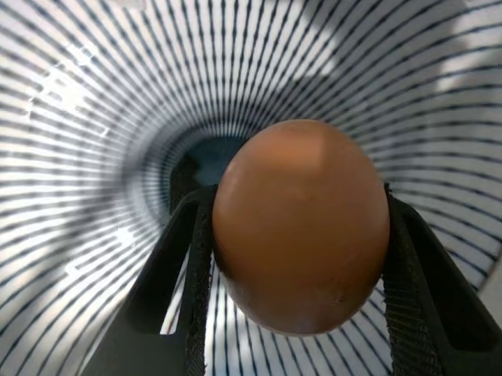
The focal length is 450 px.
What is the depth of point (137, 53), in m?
0.13
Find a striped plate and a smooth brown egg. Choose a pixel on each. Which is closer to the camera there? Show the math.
Striped plate: at (45, 87), depth ≈ 12.4 cm
Smooth brown egg: at (299, 216), depth ≈ 9.9 cm
Compare the depths: 9.9 < 12.4
Closer to the camera: smooth brown egg
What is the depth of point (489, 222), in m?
0.15
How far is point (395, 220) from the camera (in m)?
0.11
